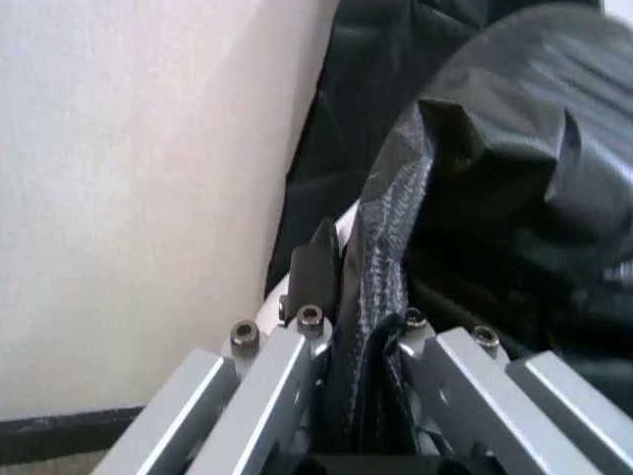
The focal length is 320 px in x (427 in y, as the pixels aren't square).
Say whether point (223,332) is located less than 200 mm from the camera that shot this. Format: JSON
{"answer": false}
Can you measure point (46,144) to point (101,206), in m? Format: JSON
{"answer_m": 0.05}
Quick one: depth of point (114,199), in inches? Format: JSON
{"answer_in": 11}
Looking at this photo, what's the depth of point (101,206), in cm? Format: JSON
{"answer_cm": 28}
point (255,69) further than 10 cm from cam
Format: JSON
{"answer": true}
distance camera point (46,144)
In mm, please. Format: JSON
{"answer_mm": 244}
